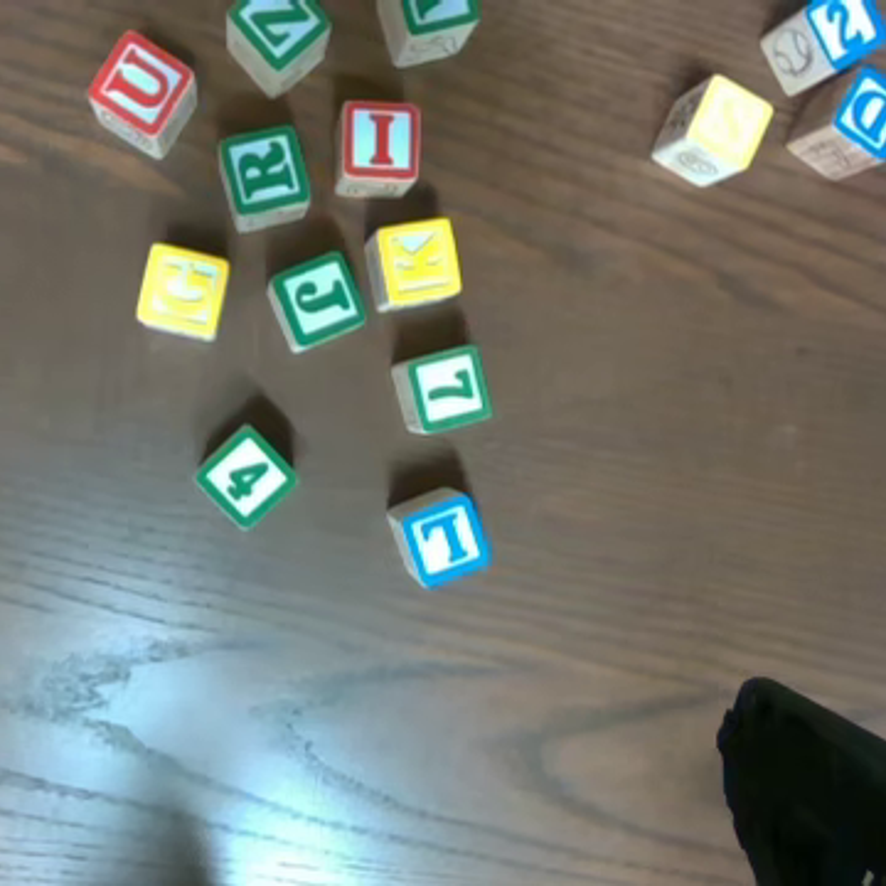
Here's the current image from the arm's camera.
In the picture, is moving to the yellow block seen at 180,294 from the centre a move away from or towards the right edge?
Away from.
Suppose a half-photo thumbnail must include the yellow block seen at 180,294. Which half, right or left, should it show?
Left.
